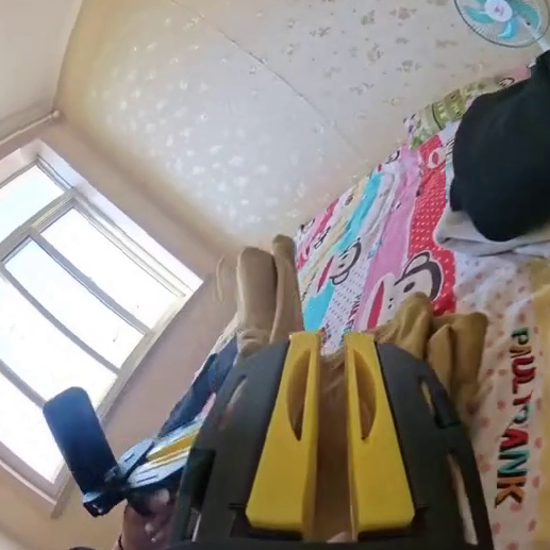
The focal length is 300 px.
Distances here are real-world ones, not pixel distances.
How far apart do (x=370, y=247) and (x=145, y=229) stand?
2.180 metres

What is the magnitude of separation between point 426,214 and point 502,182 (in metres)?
0.407

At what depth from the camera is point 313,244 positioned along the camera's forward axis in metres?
1.474

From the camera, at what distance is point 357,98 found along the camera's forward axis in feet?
5.008

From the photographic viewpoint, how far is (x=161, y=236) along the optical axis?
253.6 centimetres

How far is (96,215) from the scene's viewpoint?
7.979 ft

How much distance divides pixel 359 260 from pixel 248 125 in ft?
4.951

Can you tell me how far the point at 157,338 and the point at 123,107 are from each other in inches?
74.72

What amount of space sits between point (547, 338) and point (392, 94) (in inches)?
64.99

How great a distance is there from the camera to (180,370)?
2.035 m

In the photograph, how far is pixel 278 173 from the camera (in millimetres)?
2042

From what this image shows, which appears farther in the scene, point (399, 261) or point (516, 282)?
point (399, 261)

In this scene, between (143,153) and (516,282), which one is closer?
(516,282)

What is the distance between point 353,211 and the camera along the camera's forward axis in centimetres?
134.3

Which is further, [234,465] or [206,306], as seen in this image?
[206,306]

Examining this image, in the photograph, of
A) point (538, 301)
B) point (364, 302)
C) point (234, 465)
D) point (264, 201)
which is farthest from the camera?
point (264, 201)

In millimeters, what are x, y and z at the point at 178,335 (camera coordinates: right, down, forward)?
(-742, 430, 2189)

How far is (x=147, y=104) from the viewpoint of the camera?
6.904 feet

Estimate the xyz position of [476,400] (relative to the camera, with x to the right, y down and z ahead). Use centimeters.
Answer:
(19.5, 11.6, 22.7)

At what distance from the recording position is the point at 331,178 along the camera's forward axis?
188.5 centimetres

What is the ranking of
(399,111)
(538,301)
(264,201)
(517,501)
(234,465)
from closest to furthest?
(234,465) → (517,501) → (538,301) → (399,111) → (264,201)

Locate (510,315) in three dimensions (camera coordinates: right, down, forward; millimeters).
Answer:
(261, 33, 265)

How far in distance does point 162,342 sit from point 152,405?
478mm
